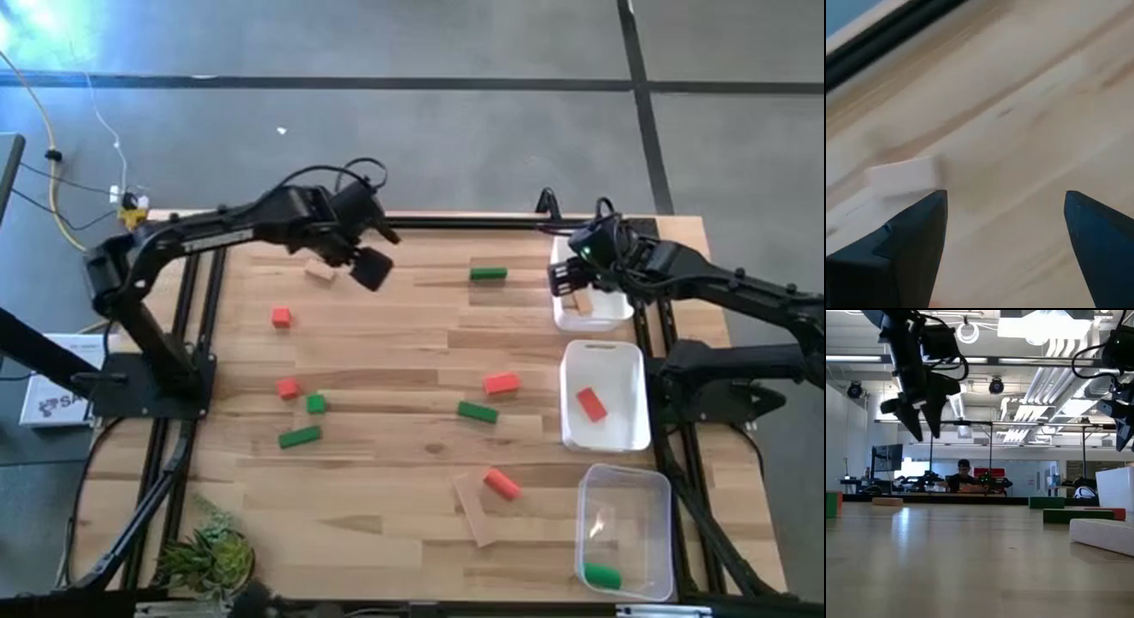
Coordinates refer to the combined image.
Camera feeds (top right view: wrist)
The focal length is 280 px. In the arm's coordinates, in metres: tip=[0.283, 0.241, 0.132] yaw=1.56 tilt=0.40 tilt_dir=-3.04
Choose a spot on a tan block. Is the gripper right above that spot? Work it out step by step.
Tan block: pixel (903, 176)
Going straight down, the gripper lands at: (1005, 184)
Gap right in the image ~ -0.090 m
Gap up in the image ~ 0.008 m
Image right, in the arm's axes = (cos(yaw), sin(yaw)) = (cos(1.56), sin(1.56)) = (0.011, 1.000)
Image up, in the arm's axes = (-sin(yaw), cos(yaw)) = (-1.000, 0.011)
Move = gap right * image right + gap up * image up = -0.090 * (0.011, 1.000) + 0.008 * (-1.000, 0.011) = (-0.009, -0.090) m
Goal = tip + move = (0.283, 0.241) + (-0.009, -0.090) = (0.274, 0.151) m
Distance to move = sqrt((-0.009)**2 + (-0.090)**2) = 0.090 m
Lined up (within 0.02 m)? 0.090 >= 0.02, so no
